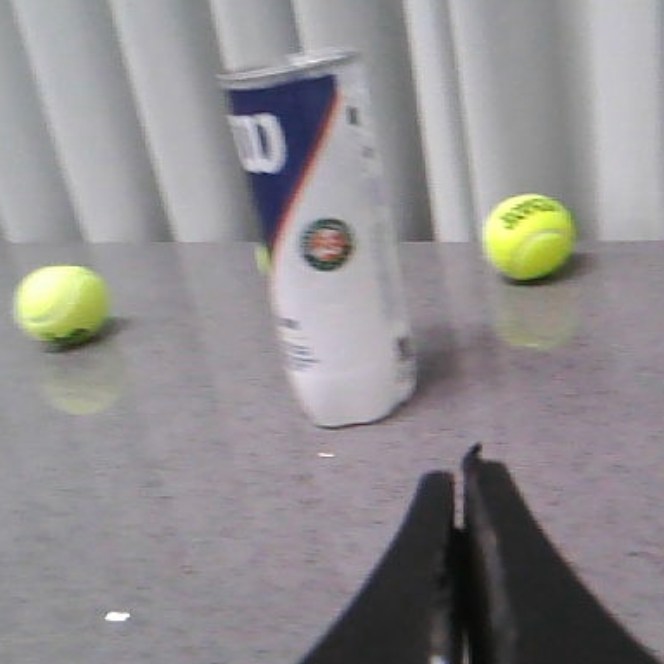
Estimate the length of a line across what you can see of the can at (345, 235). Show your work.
True size ≈ 6.8 cm
Opposite edges: (268, 252), (391, 225)
Apparent size = sqrt((391 - 268)^2 + (252 - 225)^2) = 126 px
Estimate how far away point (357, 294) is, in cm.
45.6
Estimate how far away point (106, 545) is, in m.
0.42
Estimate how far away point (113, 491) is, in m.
0.47
